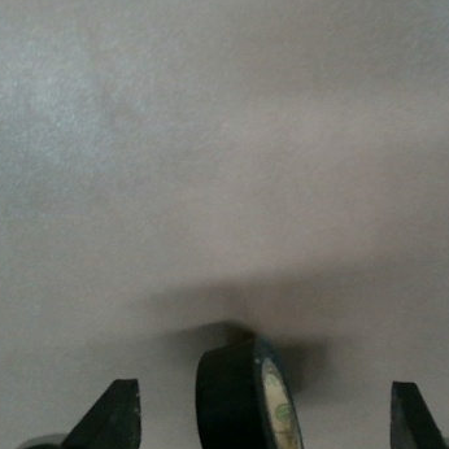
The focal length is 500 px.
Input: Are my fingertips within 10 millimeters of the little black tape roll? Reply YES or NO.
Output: NO.
